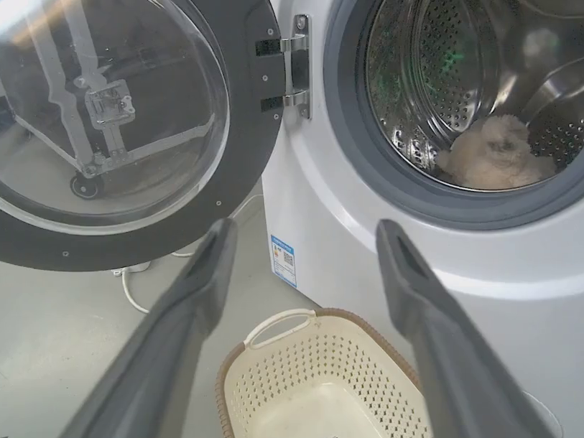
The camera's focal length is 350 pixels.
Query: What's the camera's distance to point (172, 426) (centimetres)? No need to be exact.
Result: 7 centimetres.
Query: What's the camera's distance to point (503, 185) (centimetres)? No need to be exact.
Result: 50 centimetres.
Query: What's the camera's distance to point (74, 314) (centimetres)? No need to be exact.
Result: 78 centimetres.
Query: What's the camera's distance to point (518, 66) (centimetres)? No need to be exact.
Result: 62 centimetres.
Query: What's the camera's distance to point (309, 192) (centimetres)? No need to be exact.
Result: 58 centimetres.
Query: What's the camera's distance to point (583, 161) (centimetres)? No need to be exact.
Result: 30 centimetres.
